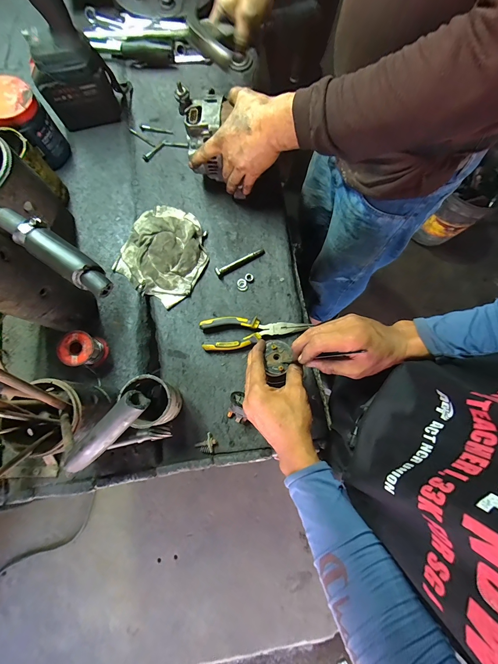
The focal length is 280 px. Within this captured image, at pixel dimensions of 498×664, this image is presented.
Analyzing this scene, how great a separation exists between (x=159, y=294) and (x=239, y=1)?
1.669ft

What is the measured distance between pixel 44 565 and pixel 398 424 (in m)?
1.60

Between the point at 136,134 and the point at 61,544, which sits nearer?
the point at 136,134

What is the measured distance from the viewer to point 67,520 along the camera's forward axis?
1.21m

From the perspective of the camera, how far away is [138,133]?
23.00 inches

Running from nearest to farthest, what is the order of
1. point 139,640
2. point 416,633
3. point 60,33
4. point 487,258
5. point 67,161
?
point 416,633 < point 60,33 < point 67,161 < point 139,640 < point 487,258

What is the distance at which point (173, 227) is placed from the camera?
1.744 ft

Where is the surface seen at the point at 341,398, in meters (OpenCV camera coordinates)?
(0.154, 0.110, 0.472)

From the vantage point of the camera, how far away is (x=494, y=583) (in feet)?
0.57

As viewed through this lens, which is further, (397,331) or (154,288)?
(154,288)

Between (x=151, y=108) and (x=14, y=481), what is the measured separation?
745 mm

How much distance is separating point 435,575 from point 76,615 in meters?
1.61

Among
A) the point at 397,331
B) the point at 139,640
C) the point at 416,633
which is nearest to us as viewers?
the point at 416,633

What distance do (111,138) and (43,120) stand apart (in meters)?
0.12

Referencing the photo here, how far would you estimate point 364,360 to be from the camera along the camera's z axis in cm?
34.9

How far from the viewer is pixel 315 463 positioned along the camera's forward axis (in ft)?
1.12

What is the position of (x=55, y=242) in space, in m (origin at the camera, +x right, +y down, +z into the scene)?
(-0.187, -0.086, 0.274)

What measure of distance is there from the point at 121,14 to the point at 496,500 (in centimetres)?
100.9

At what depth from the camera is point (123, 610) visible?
3.781ft

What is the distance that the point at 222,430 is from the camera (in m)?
0.47

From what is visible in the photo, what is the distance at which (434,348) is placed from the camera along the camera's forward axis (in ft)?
1.14

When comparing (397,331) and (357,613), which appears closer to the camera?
(357,613)

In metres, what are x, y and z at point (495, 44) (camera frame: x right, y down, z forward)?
(0.209, -0.244, 0.240)
